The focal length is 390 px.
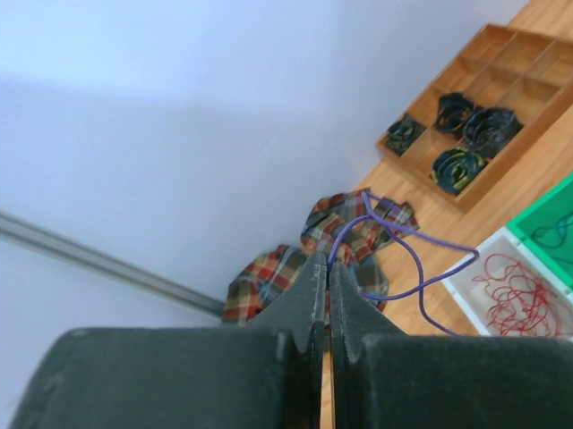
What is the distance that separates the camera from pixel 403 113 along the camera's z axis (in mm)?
821

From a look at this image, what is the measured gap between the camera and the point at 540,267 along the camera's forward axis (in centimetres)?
46.3

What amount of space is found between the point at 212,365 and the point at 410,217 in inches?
28.92

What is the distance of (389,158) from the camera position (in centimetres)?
80.5

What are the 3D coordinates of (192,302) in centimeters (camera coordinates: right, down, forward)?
(-19.4, 18.6, 83.6)

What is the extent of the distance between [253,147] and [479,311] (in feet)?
1.569

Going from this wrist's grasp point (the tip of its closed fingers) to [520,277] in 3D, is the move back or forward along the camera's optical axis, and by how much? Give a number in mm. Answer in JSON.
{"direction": "forward", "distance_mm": 375}

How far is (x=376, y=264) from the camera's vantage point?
72.0 cm

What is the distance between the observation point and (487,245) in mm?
526

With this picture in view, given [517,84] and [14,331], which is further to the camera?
[517,84]

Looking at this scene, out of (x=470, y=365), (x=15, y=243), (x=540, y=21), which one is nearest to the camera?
(x=470, y=365)

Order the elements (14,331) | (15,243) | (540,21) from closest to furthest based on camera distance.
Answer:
(14,331) → (15,243) → (540,21)

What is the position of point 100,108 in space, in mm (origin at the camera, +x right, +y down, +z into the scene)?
(-278, -160, 616)

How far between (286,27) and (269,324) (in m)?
0.655

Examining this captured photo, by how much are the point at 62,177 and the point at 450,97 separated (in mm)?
687

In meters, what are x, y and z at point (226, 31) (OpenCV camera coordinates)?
(-0.092, -0.287, 0.621)

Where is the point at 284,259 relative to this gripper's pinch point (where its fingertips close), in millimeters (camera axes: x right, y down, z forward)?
(-19, 77, 684)

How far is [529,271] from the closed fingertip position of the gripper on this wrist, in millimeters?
489

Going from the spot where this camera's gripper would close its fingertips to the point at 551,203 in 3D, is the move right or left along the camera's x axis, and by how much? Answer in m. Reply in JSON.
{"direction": "right", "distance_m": 0.354}

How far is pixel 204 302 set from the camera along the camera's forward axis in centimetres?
85.9

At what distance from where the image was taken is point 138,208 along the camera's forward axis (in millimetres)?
716

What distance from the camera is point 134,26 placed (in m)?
0.577

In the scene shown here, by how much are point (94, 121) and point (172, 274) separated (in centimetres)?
33.5

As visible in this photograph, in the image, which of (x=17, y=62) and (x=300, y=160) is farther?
(x=300, y=160)

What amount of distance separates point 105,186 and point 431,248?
0.570 meters

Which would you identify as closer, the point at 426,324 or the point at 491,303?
the point at 491,303
